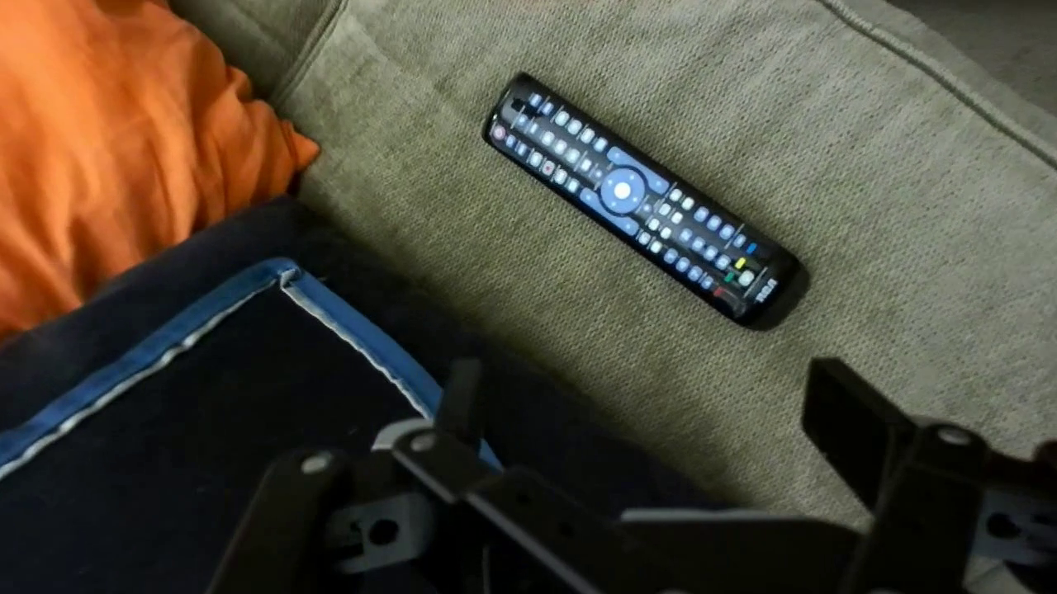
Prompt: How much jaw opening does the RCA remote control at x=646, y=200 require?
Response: 4.0 centimeters.

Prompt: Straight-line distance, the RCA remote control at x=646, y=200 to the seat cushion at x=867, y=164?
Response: 11.7 centimeters.

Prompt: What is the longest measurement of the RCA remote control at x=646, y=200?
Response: 19.1 centimeters.

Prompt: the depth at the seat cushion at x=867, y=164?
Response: 32.0 centimeters.

